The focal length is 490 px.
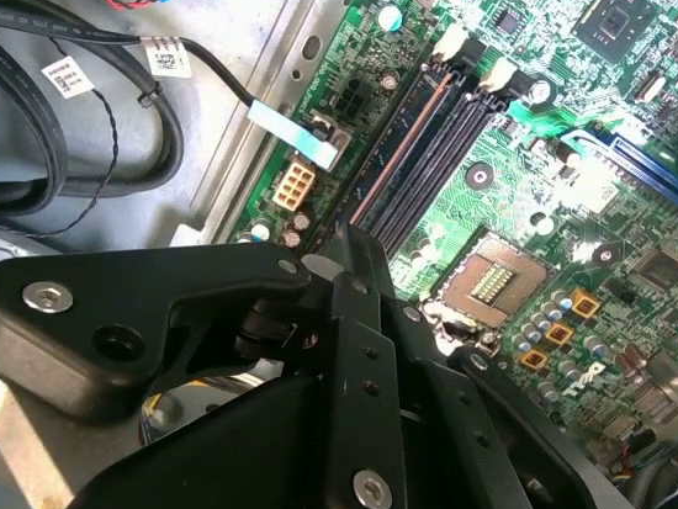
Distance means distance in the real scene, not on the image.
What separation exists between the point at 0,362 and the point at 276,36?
0.166 meters

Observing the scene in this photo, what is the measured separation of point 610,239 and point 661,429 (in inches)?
4.20

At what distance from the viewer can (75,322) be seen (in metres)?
0.067

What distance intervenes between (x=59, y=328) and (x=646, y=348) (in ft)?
0.900

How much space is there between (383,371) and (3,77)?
0.164m

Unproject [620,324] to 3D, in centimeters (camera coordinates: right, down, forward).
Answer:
(14.2, 3.6, 24.4)

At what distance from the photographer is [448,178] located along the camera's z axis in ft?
0.659

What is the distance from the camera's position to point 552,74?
18.8 cm

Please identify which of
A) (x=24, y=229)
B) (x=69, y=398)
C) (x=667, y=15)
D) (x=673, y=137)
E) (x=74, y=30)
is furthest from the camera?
(x=24, y=229)

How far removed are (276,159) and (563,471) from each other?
15.3cm

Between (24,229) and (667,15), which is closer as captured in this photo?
(667,15)

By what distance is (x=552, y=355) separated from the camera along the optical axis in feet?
0.826

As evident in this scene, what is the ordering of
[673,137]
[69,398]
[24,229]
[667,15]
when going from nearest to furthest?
[69,398]
[667,15]
[673,137]
[24,229]

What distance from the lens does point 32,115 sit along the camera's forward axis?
17.1cm

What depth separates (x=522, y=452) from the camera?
3.84 inches

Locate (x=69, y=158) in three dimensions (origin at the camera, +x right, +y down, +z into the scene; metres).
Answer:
(-0.118, -0.042, 0.213)

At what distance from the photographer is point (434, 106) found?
159 millimetres

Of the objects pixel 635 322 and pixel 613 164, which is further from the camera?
pixel 635 322

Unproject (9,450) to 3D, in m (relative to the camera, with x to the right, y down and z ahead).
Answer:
(-0.044, 0.026, 0.064)

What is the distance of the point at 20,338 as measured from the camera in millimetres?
62

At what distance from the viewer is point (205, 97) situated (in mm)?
204

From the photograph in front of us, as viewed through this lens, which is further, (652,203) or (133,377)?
(652,203)

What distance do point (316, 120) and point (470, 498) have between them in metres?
0.148
